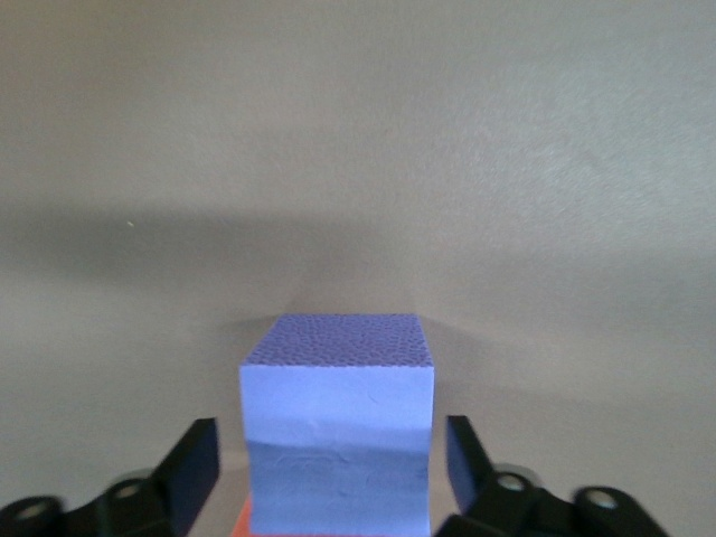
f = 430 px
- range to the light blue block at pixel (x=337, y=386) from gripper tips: 1.8 inches
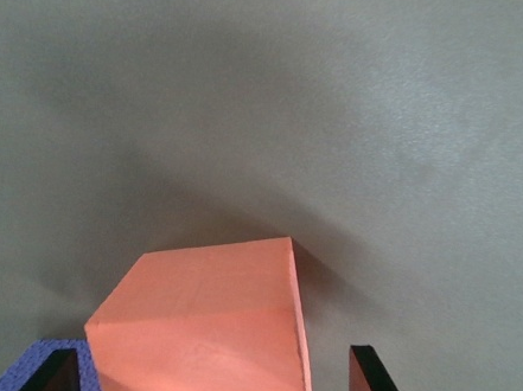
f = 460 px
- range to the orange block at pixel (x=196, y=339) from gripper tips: 1.3 inches
